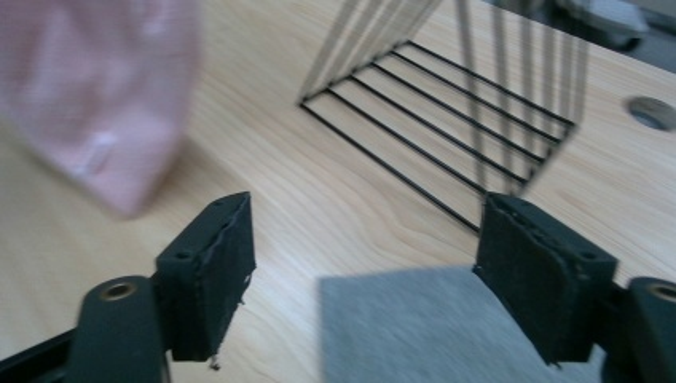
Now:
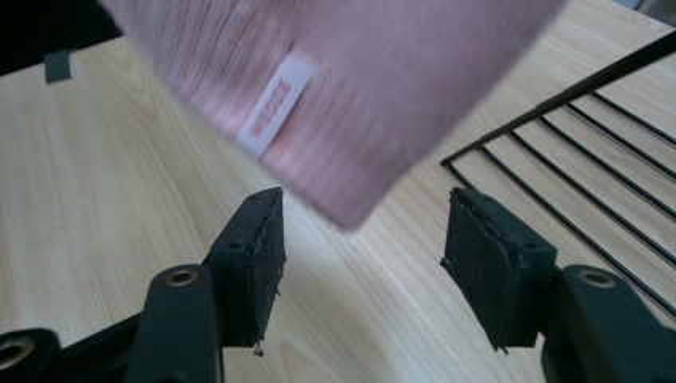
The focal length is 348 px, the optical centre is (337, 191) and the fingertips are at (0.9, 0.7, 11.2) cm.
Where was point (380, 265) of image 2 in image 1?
[246, 181]
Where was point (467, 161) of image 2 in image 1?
[323, 105]
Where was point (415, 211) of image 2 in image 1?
[283, 147]
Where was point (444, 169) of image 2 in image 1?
[303, 112]
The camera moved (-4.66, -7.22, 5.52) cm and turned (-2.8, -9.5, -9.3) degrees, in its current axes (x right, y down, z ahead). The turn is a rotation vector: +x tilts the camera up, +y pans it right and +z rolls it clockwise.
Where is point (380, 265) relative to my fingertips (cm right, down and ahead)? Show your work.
Same point in image 1: (246, 181)
Lens distortion: small
Corrected for the turn = (246, 181) rotated by (2.8, 9.5, 9.3) degrees = (309, 155)
Disparity in y = 155 − 265 = -110 px
Pixels from centre = 155 − 191 = -36 px
Depth = (focal length × move down − pixels from centre × move ahead) ÷ disparity = (348 × (-7.22) − (-36) × 5.52) ÷ (-110) = (-2512.56 − (-198.72)) ÷ (-110) = -2313.84 ÷ (-110) = 21.0 cm
Right of the camera = (x − centre x) × depth ÷ focal length = (380 − 337) × 21.0 ÷ 348 = 2.6 cm
Down from the camera = (y − centre y) × depth ÷ focal length = (265 − 191) × 21.0 ÷ 348 = 4.5 cm
From the fingertips = (right, down, depth) − fingertips = (2.6, 4.5, 21.0) − (0.9, 0.7, 11.2) = (1.7, 3.8, 9.8) cm
Between the fingers? no
